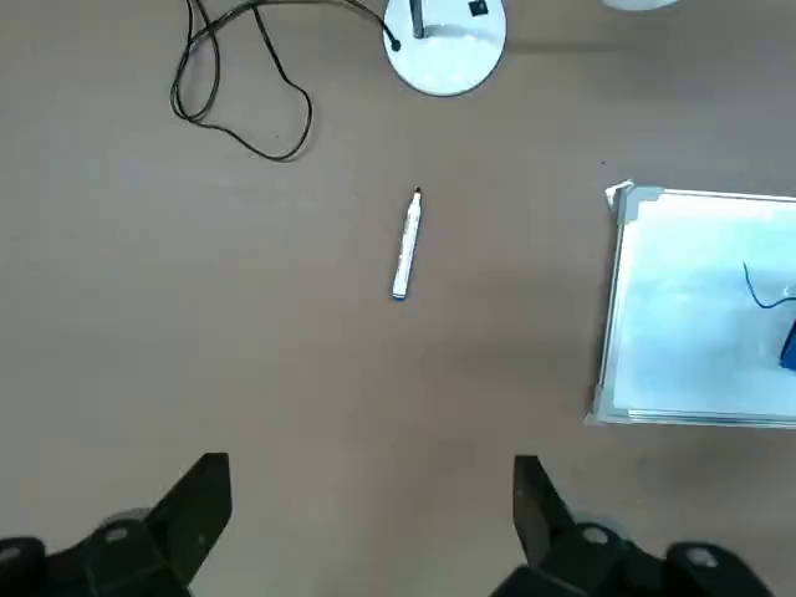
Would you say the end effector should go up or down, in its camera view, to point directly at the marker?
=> Up.
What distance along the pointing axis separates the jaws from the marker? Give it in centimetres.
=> 43.5 cm.
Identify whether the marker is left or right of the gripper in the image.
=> Right.
